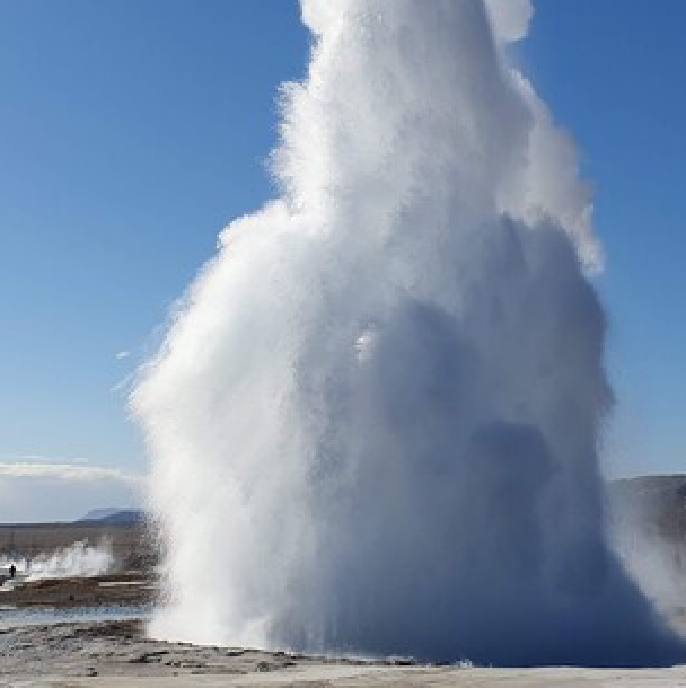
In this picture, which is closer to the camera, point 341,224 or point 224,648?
point 224,648

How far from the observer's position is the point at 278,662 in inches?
673

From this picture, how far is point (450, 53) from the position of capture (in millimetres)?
24349

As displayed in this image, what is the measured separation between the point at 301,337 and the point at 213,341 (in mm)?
1818

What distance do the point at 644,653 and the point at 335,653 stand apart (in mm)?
4550

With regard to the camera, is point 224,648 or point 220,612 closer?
point 224,648

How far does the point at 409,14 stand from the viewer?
24568 mm

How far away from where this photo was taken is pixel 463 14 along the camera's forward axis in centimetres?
2475

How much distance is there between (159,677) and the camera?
1526cm

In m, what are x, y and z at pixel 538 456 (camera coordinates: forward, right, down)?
(21.81, 3.21, 1.86)

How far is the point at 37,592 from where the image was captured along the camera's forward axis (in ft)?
160

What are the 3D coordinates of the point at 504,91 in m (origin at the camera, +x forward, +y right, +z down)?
(24.79, 2.98, -4.66)

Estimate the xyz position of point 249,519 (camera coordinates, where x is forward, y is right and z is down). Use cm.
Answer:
(2209, -156, 294)

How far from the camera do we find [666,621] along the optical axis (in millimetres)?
21460

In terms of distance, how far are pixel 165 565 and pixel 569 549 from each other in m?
7.68

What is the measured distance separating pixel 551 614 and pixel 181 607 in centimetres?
664

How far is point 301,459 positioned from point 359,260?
3.69 metres

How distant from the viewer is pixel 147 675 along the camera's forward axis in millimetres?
15559

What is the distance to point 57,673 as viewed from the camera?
626 inches

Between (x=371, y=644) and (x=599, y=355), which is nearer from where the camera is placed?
(x=371, y=644)

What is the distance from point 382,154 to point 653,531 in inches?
450
